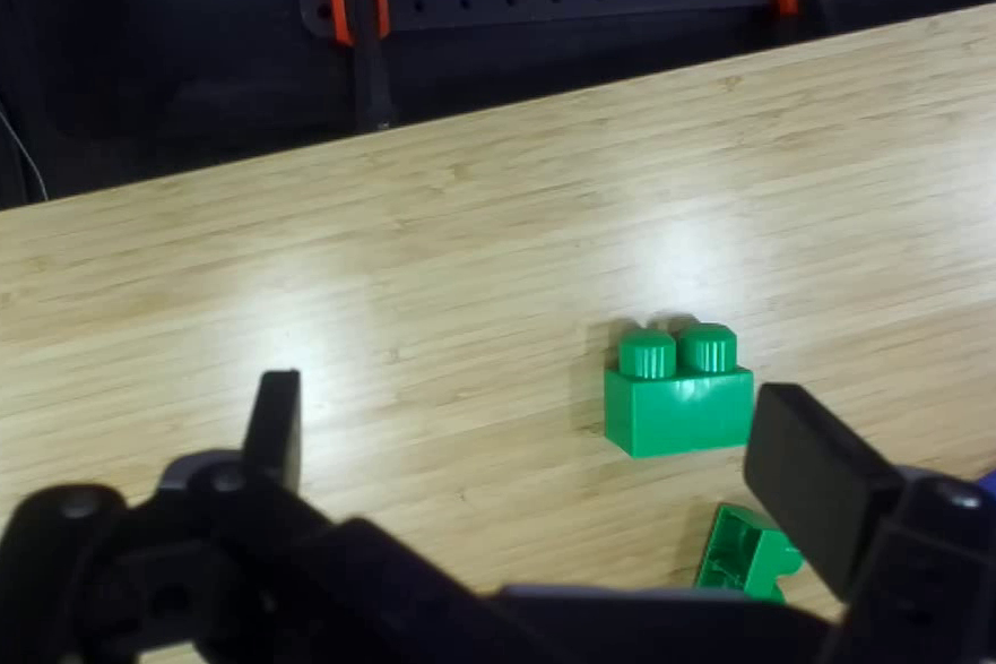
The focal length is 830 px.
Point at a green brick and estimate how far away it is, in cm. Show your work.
Position in the image: (681, 385)
Edges: (604, 398), (753, 381)
Apparent size = sqrt((753 - 604)^2 + (398 - 381)^2) = 150 px
Real size: about 7.1 cm
Depth = focal length * real size / apparent size = 830 * 7.1 / 150 = 39.3 cm
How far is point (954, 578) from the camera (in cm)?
9.0
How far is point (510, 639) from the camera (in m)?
0.076
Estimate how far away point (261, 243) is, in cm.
39.2
